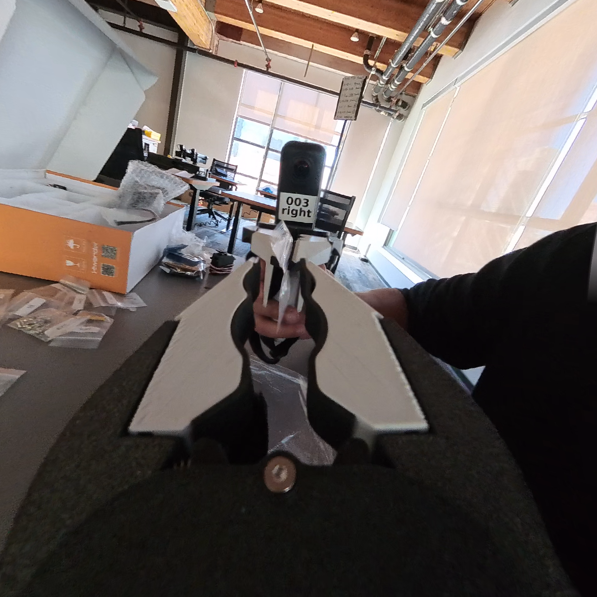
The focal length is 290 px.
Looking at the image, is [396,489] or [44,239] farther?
[44,239]

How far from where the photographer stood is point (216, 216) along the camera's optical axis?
4.58 metres

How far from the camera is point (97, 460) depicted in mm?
56

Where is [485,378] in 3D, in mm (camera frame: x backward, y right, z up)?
(-333, 205, -88)

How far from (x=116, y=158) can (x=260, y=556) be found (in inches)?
96.22

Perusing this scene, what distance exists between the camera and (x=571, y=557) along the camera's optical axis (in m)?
0.21

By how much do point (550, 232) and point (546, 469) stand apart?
2.15 m

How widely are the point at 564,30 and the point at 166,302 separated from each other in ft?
11.24

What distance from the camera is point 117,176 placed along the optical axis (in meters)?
1.97

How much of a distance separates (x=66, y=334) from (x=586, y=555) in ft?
1.44

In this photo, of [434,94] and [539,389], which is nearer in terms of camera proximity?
[539,389]

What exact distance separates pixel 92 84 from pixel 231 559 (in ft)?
2.46

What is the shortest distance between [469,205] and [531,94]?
89.9 centimetres

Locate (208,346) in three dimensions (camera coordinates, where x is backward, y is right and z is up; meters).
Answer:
(-0.083, -0.026, -0.014)

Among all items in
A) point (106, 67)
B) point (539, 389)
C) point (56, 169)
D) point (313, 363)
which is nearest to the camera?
point (313, 363)

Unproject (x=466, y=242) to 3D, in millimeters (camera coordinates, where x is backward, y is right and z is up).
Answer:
(-2666, 1510, 519)

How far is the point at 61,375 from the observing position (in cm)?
23.2

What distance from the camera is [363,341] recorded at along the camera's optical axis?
0.09m

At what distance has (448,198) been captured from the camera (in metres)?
3.18

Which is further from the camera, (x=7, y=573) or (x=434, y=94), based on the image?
(x=434, y=94)

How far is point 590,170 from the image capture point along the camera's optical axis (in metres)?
1.67

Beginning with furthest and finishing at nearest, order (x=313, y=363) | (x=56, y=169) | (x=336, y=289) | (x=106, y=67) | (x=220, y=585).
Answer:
1. (x=56, y=169)
2. (x=106, y=67)
3. (x=336, y=289)
4. (x=313, y=363)
5. (x=220, y=585)

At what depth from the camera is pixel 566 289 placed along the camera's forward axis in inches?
10.64
